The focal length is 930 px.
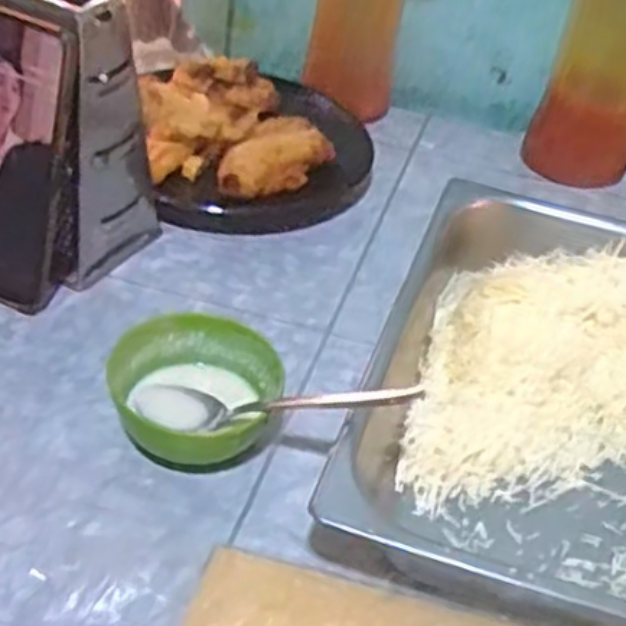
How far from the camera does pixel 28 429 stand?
0.507 metres

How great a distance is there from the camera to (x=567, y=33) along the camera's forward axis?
770 mm

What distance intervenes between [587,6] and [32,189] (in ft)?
1.445

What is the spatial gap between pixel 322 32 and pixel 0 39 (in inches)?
13.27

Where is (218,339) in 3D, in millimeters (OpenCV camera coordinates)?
(-54, 16, 534)

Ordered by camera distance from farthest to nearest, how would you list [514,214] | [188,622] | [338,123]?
[338,123] → [514,214] → [188,622]

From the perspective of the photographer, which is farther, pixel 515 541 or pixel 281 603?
pixel 515 541

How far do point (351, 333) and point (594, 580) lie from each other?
0.223m

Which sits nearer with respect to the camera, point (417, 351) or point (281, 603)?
point (281, 603)

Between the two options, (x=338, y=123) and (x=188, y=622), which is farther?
(x=338, y=123)

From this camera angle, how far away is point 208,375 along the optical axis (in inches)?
20.73

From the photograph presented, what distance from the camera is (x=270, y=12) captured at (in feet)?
2.817

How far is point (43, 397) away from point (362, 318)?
214 mm

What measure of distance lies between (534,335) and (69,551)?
0.951 feet

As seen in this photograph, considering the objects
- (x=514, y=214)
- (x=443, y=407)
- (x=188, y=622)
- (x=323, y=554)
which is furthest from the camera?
(x=514, y=214)

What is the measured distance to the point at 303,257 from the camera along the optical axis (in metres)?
0.669

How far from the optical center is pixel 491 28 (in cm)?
82.0

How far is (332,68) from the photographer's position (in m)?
0.815

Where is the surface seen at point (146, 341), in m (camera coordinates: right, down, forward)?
(-0.094, 0.017, 0.526)

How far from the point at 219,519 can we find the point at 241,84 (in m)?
0.415

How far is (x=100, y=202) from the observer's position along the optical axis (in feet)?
2.086

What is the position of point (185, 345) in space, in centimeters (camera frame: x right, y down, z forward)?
(-7.3, 1.9, 53.1)

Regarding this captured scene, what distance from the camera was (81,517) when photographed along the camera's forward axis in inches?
18.07
